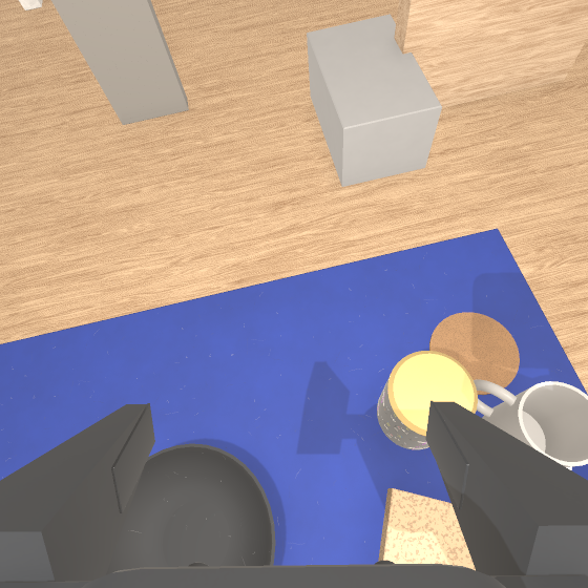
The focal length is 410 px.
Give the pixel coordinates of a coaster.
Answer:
(478,347)

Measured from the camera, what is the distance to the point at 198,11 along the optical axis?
7.326ft

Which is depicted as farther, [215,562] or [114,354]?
[114,354]

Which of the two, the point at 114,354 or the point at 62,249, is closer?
the point at 114,354

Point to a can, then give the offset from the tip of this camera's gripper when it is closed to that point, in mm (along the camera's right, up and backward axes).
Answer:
[417, 393], offset (105, -40, -206)

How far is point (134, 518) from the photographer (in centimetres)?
40.8

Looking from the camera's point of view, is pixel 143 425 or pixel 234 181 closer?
pixel 143 425

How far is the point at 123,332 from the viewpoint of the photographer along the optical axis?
0.516m

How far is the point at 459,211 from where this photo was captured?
4.970ft

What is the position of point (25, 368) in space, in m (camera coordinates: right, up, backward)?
(-0.333, -0.092, -0.507)

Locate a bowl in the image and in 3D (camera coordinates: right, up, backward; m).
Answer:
(195,513), at (-0.100, -0.223, -0.415)

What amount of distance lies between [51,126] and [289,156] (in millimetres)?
1161

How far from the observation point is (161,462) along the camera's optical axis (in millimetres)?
413

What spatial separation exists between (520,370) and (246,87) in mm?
1871

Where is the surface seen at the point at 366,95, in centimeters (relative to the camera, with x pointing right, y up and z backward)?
(25.2, 68.7, -141.1)

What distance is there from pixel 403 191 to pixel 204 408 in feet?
4.391

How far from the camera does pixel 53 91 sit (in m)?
2.037

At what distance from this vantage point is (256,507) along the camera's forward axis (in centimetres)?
39.8

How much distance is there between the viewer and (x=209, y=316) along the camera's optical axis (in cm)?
51.5

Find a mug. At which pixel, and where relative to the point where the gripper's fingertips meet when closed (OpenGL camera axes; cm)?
[543, 419], offset (25.2, -8.3, -27.3)

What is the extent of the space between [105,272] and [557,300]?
5.189 feet
